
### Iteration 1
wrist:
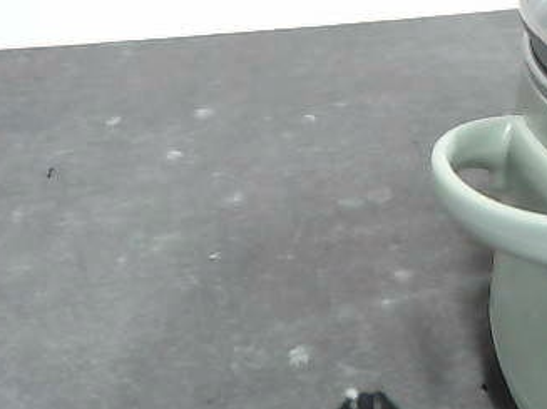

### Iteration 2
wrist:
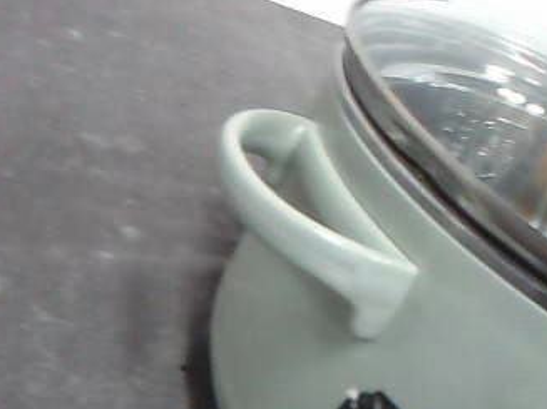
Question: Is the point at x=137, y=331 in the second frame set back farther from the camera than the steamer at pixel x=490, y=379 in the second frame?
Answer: yes


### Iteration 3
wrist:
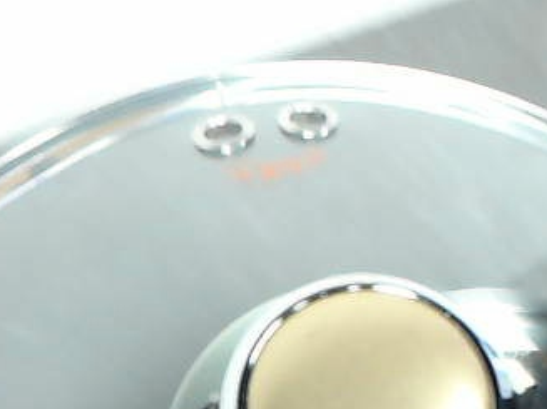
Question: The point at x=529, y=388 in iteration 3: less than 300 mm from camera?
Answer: yes


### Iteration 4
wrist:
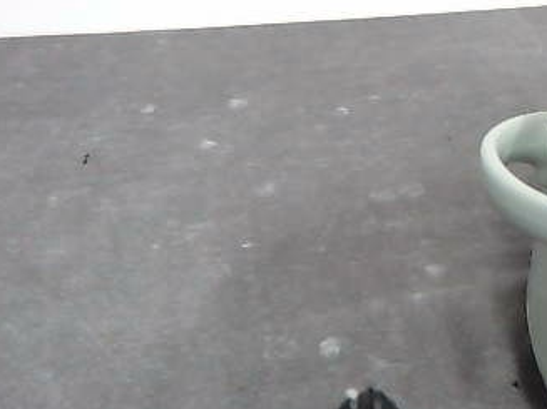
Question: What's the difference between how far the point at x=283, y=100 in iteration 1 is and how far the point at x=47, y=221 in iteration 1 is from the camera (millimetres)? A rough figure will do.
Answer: Looks like 131 mm.

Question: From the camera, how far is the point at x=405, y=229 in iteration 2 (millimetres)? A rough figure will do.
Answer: Close to 184 mm.

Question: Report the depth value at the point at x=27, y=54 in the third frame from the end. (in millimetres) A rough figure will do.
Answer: Approximately 473 mm.

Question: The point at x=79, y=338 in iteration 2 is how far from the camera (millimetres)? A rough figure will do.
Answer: Somewhere near 294 mm.

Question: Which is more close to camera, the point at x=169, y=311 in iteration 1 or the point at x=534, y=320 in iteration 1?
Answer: The point at x=534, y=320 in iteration 1, by the look of it.

